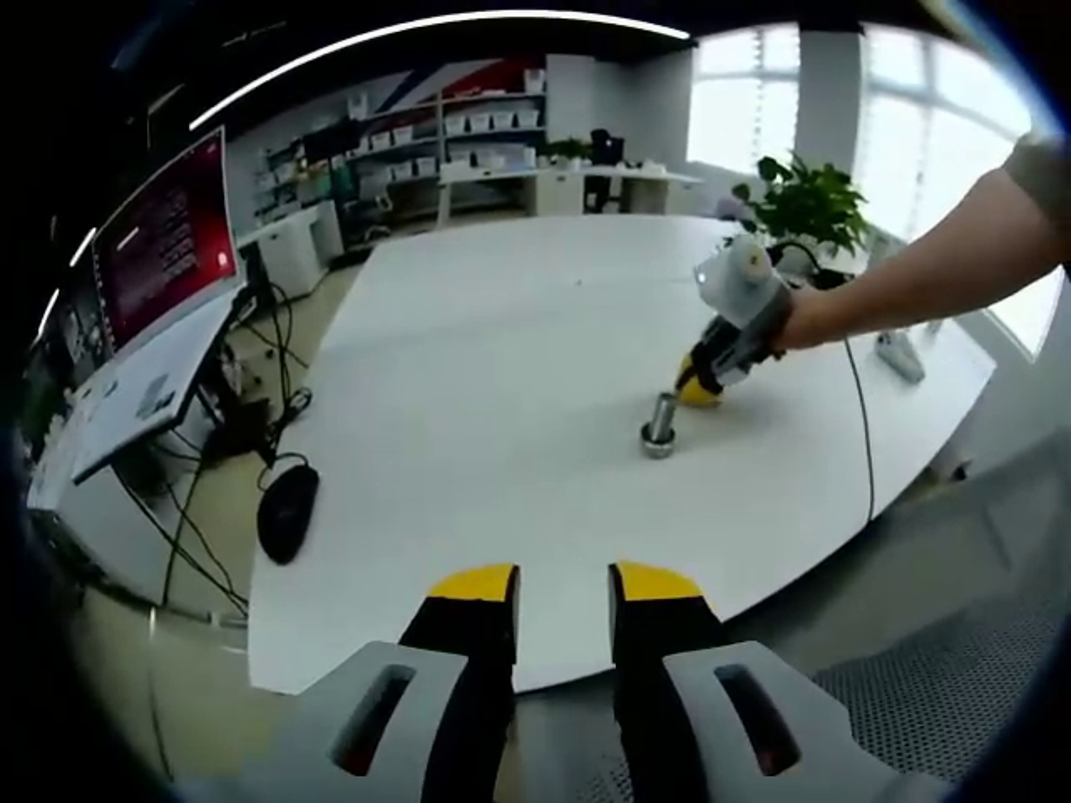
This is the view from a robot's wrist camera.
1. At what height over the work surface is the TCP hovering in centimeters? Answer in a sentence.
The drop is 15.2 cm.
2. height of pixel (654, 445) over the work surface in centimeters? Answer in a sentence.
It's 1.7 cm up.
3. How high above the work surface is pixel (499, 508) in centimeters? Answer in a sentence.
It's 0.0 cm up.
